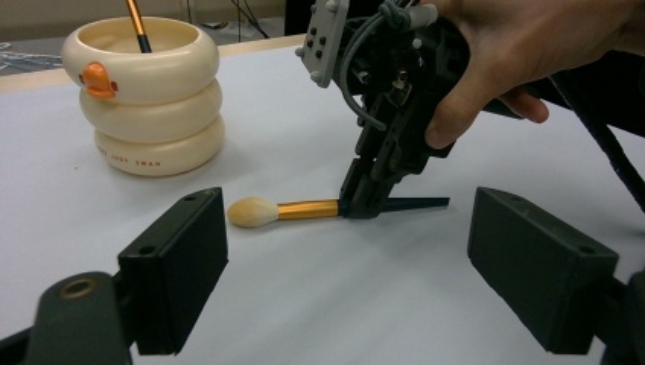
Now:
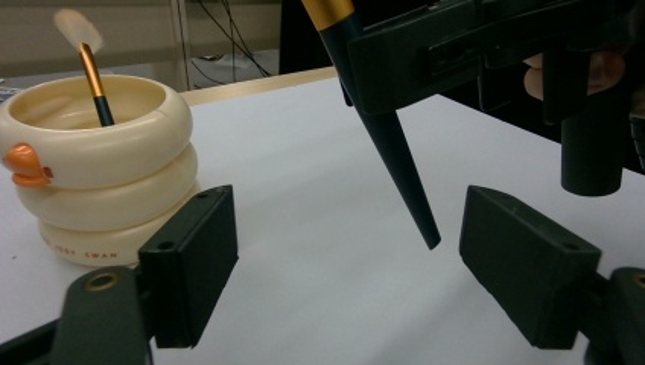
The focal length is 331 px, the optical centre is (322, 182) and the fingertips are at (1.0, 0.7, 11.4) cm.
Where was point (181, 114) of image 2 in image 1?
[212, 49]
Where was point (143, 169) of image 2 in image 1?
[183, 91]
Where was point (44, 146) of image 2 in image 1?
[110, 65]
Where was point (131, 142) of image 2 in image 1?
[173, 67]
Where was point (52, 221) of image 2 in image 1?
[109, 132]
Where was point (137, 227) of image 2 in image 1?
[174, 143]
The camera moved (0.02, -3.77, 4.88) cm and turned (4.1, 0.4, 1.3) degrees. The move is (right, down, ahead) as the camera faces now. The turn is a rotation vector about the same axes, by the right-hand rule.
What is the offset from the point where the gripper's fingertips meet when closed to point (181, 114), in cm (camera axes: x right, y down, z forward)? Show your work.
Match in image 1: (212, 49)
Lens distortion: small
Corrected for the turn = (212, 49) rotated by (-4.1, -0.4, -1.3) degrees = (210, 78)
Shift in y = 78 - 114 = -36 px
Pixels from centre = 78 - 182 = -104 px
Depth = (focal length * move down - pixels from centre * move ahead) / shift = (331 * (-3.77) - (-104) * 4.88) / (-36) = (-1247.87 - (-507.52)) / (-36) = -740.35 / (-36) = 20.6 cm
Right of the camera = (x - centre x) * depth / focal length = (181 - 322) * 20.6 / 331 = -8.8 cm
Down from the camera = (y - centre y) * depth / focal length = (114 - 182) * 20.6 / 331 = -4.2 cm
From the fingertips = (right, down, depth) - fingertips = (-8.8, -4.2, 20.6) - (1.0, 0.7, 11.4) = (-9.8, -4.9, 9.2) cm
Between the fingers? no
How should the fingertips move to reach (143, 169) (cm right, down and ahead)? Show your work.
Match in image 1: (183, 91)
Lens distortion: small
Corrected for the turn = (183, 91) rotated by (-4.1, -0.4, -1.3) degrees = (181, 119)
Shift in y = 119 - 169 = -50 px
Pixels from centre = 119 - 182 = -63 px
Depth = (focal length * move down - pixels from centre * move ahead) / shift = (331 * (-3.77) - (-63) * 4.88) / (-50) = (-1247.87 - (-307.44)) / (-50) = -940.43 / (-50) = 18.8 cm
Right of the camera = (x - centre x) * depth / focal length = (143 - 322) * 18.8 / 331 = -10.2 cm
Down from the camera = (y - centre y) * depth / focal length = (169 - 182) * 18.8 / 331 = -0.7 cm
From the fingertips = (right, down, depth) - fingertips = (-10.2, -0.7, 18.8) - (1.0, 0.7, 11.4) = (-11.2, -1.4, 7.4) cm
Between the fingers? no
